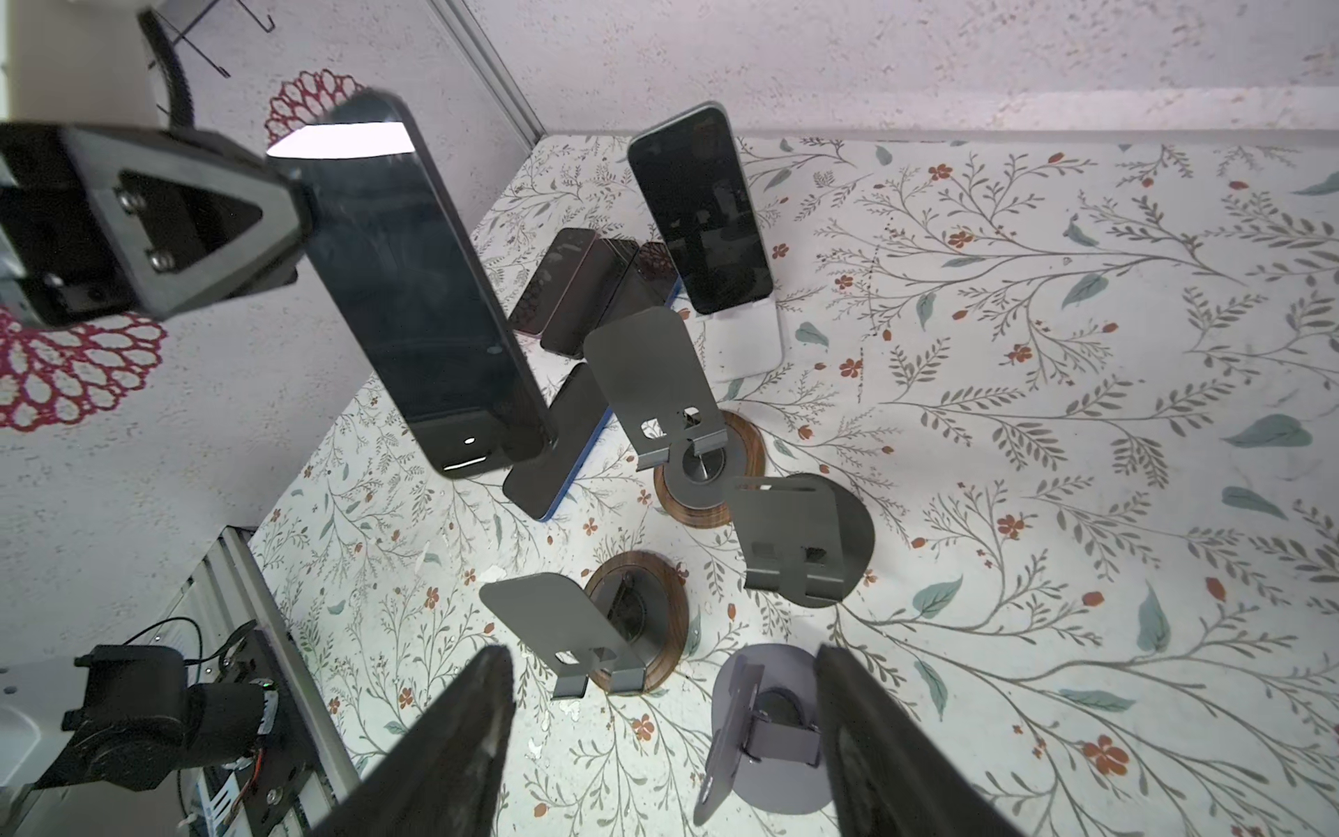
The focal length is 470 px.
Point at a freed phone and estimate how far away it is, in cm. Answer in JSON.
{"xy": [593, 289], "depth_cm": 53.3}
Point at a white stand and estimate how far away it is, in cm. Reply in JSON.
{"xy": [741, 347], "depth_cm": 40.9}
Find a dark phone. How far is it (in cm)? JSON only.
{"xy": [537, 483], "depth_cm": 44.4}
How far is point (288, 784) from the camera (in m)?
0.411
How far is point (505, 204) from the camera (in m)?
0.719
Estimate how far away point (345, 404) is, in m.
0.727
